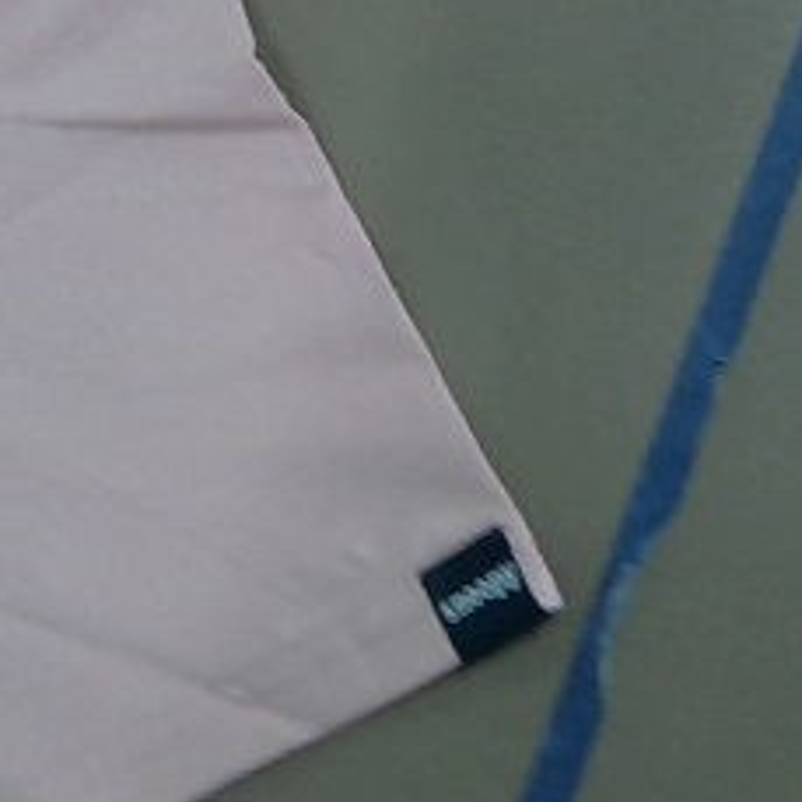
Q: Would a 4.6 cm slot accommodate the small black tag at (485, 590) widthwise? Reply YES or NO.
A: YES
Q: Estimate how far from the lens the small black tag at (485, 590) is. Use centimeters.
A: 32.1 cm
